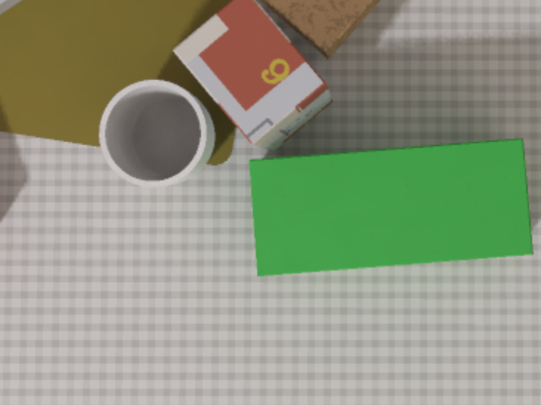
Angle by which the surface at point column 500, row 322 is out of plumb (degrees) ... 90
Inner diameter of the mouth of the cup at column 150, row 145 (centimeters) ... 5
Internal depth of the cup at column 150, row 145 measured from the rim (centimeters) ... 6
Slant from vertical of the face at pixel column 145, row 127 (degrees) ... 89
